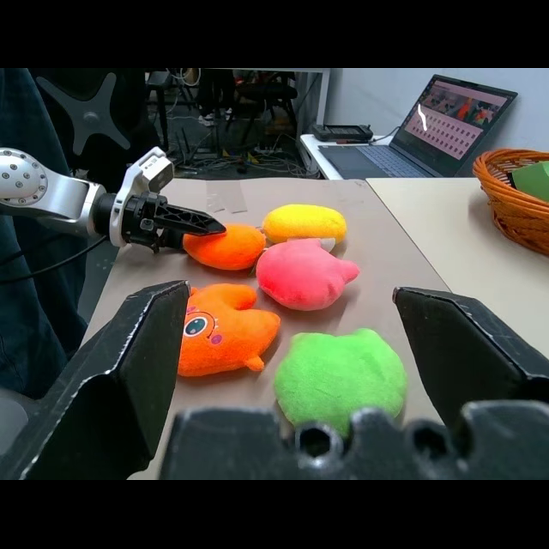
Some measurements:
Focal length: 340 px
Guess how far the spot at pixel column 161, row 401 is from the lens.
7.5 centimeters
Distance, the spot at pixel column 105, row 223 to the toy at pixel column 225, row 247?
13.5 centimeters
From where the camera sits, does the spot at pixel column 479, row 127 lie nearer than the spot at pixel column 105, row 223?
No
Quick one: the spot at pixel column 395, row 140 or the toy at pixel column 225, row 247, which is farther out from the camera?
The spot at pixel column 395, row 140
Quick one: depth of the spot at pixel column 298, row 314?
34.8 centimeters
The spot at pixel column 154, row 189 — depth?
39.6 centimeters
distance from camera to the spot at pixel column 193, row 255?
38.4 centimeters
